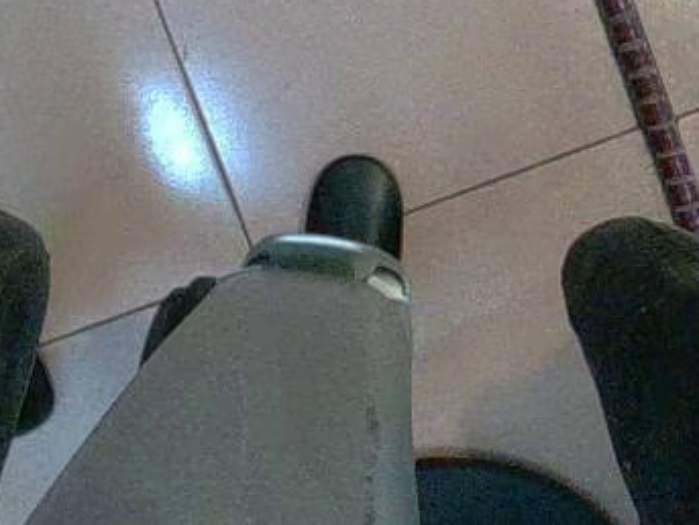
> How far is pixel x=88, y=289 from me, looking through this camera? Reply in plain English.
Pixel x=88, y=289 sits 0.639 metres from the camera.
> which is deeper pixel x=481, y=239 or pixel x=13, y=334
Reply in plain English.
Given pixel x=481, y=239 and pixel x=13, y=334, the farther one from the lens is pixel x=481, y=239.
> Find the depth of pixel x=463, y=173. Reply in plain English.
Relative to the camera, pixel x=463, y=173 sits at a depth of 0.617 metres.
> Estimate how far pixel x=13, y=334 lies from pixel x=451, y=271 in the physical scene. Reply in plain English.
The distance separating pixel x=451, y=271 and pixel x=13, y=334 is roughly 0.553 metres.
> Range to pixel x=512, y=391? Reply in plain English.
The distance between the camera and pixel x=512, y=391 comes out to 0.643 metres.
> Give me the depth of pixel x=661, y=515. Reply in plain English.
The camera depth at pixel x=661, y=515 is 0.088 metres.
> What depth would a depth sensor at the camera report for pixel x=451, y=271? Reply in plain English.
Pixel x=451, y=271 has a depth from the camera of 0.629 metres.
